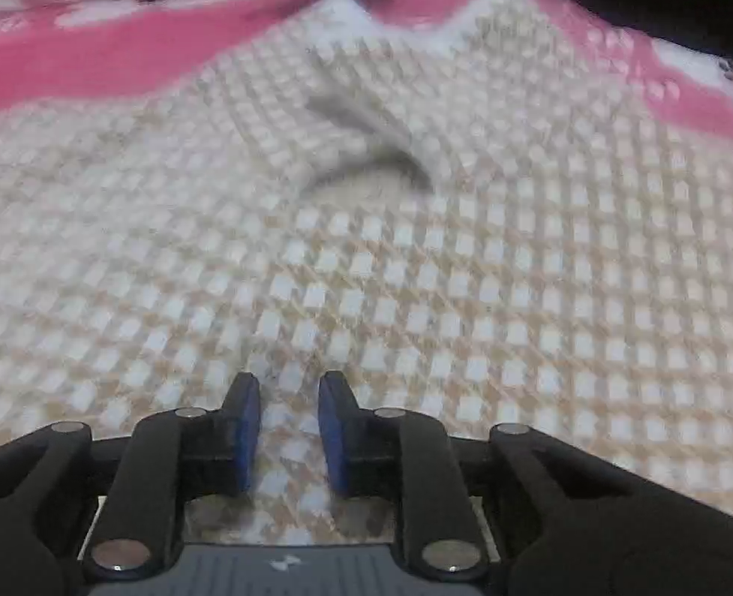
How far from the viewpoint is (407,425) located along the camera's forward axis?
96mm

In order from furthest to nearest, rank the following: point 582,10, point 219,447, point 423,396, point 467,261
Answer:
point 582,10, point 467,261, point 423,396, point 219,447

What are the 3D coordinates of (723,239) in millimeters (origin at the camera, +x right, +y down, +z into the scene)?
(139, -20, 183)

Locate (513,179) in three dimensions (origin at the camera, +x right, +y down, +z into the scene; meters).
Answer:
(0.057, -0.044, 0.205)

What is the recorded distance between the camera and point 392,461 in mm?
91

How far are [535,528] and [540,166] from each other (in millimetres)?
168

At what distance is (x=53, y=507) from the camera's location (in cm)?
6.4

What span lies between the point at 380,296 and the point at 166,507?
114 mm

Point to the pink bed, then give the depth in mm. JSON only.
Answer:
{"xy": [96, 58], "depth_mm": 386}

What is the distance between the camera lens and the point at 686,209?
0.627 feet

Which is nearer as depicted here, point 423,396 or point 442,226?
point 423,396

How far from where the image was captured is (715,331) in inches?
6.16

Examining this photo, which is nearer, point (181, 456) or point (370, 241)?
point (181, 456)

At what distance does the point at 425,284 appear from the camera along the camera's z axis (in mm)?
175

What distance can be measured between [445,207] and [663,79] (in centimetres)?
27.4

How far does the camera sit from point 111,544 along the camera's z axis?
0.06 meters

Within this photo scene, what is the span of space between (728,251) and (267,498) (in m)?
0.18

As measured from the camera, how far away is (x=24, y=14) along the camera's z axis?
45.0 centimetres
